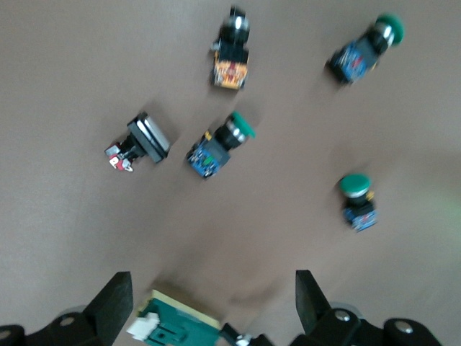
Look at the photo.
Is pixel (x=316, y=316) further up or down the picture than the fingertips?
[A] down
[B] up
[A] down
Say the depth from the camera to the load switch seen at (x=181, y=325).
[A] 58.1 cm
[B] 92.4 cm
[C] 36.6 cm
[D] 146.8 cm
[C] 36.6 cm
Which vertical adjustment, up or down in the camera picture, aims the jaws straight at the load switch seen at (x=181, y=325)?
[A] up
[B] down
[B] down
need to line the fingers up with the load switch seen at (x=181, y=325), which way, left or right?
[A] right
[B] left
[B] left
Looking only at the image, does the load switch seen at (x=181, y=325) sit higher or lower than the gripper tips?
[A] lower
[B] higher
[A] lower
